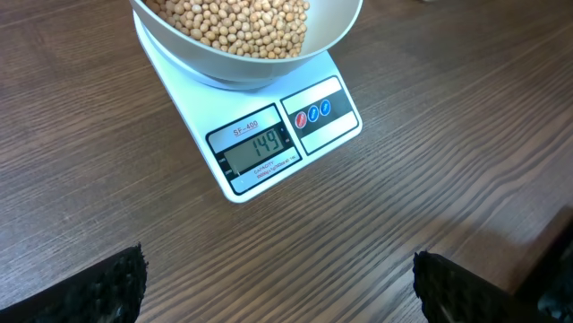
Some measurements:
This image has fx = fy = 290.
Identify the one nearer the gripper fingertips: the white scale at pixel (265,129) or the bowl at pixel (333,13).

The white scale, it's closer.

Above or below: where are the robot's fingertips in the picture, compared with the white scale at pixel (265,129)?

The robot's fingertips appear below the white scale at pixel (265,129) in the picture.

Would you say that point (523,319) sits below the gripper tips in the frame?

Yes.

